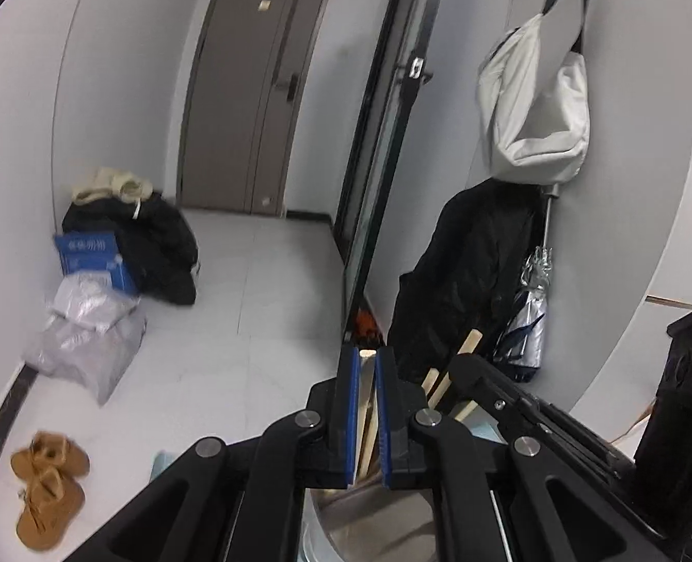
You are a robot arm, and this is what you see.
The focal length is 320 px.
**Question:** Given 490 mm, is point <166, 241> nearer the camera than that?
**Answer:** No

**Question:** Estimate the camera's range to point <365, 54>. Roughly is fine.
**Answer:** 1837 mm

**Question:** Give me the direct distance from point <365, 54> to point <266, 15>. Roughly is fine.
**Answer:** 782 mm

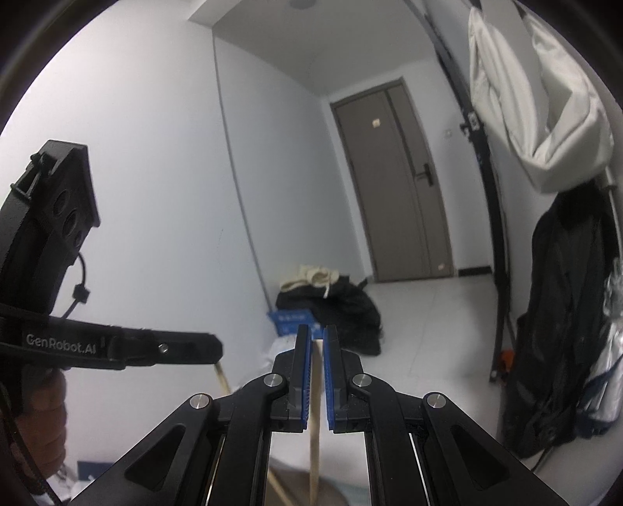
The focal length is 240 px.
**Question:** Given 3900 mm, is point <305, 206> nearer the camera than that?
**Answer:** Yes

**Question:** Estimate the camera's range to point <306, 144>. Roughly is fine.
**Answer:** 1816 mm

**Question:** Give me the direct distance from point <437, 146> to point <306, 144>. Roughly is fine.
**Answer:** 1164 mm

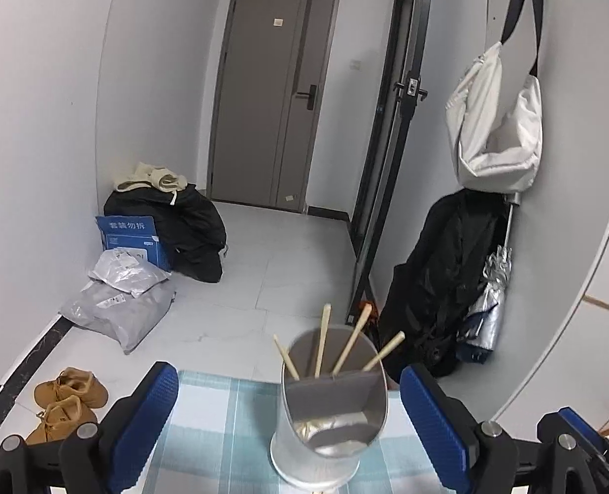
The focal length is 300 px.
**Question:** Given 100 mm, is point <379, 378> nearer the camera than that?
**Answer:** No

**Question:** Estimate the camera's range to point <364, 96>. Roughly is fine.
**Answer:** 2139 mm

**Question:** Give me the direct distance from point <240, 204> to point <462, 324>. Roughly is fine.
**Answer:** 2215 mm

